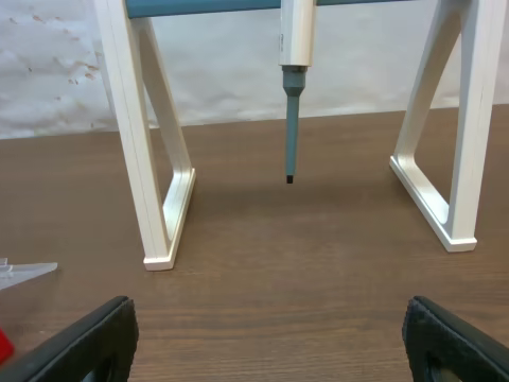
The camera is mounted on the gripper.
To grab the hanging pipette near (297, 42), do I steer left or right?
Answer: right
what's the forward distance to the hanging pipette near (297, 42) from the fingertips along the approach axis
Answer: 17.8 centimeters
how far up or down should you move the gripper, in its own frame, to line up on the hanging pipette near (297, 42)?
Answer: 5.3 centimeters up
